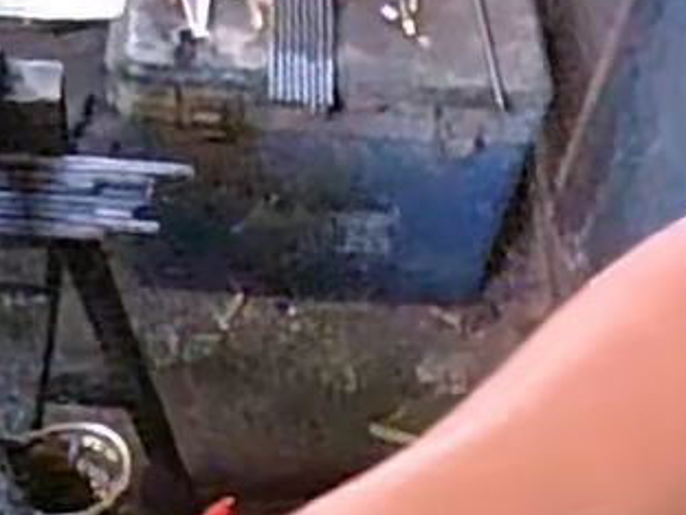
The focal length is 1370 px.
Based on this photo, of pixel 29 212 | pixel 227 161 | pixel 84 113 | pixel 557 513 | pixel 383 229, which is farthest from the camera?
pixel 84 113

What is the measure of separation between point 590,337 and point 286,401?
148.9 cm

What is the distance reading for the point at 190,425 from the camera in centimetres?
183.2

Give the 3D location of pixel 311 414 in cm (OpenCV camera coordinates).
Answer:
(-4.4, 21.5, 186.8)

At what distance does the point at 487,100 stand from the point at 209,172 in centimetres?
32.6

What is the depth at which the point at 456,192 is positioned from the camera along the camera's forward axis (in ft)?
5.499

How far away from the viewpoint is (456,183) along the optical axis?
1.662 m

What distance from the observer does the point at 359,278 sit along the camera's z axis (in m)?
1.776

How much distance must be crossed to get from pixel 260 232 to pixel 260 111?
0.668ft

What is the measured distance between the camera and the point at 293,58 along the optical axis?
1.556m

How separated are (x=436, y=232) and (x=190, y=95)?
0.394m

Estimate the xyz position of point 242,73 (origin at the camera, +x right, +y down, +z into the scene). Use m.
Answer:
(-0.112, -0.206, 1.534)

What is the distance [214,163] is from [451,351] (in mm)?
485

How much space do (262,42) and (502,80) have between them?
0.910ft

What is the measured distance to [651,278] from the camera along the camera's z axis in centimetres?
39.3

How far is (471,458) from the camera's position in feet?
1.214

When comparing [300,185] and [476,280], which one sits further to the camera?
[476,280]

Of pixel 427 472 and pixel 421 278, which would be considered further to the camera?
pixel 421 278

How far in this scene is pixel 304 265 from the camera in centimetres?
174.7

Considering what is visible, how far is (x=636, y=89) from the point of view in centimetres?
170.0

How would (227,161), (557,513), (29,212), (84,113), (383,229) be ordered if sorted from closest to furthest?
(557,513) < (29,212) < (227,161) < (383,229) < (84,113)

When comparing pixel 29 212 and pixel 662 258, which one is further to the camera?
pixel 29 212

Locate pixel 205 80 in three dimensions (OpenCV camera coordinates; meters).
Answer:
(-0.153, -0.197, 1.521)
